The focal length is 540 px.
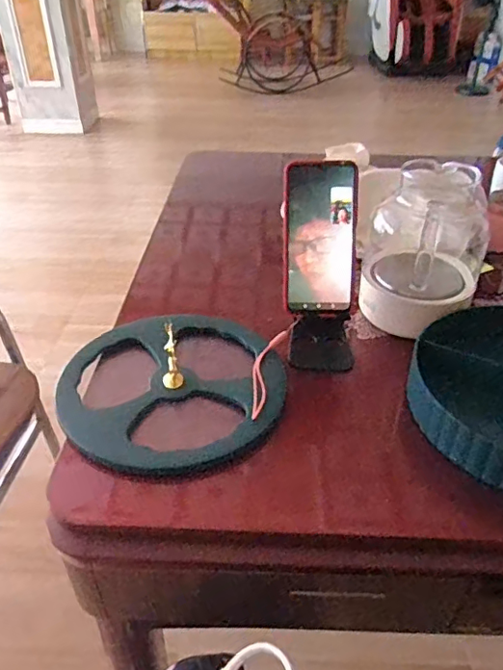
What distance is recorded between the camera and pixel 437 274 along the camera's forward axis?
26.76 inches

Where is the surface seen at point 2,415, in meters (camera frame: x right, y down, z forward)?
(-0.449, 0.145, 0.966)

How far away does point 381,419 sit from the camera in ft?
2.049

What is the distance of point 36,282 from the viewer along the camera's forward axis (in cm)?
229.0

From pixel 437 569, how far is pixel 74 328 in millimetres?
1669

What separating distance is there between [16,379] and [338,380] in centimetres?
70.1

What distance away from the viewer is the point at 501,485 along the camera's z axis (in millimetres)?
473

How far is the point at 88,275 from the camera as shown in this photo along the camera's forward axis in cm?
226.4

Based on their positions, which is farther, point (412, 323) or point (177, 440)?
point (412, 323)

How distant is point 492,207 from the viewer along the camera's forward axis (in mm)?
829

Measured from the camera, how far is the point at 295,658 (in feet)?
3.357

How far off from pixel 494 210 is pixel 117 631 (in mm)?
764

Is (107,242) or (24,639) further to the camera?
(107,242)

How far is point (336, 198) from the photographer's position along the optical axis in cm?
56.0

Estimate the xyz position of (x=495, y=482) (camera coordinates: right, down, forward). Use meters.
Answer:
(0.217, 0.131, 0.476)

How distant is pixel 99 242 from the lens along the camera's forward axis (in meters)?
2.453

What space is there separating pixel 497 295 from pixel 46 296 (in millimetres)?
1886

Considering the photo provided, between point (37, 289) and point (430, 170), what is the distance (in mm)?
1958

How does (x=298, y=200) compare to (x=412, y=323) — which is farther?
(x=412, y=323)

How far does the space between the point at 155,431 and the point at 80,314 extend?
1.584 m

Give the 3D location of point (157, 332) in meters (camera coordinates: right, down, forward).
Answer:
(-0.109, -0.003, 0.621)

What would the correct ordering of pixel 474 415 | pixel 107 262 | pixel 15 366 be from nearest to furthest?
pixel 474 415
pixel 15 366
pixel 107 262

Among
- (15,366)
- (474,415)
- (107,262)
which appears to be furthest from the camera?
(107,262)
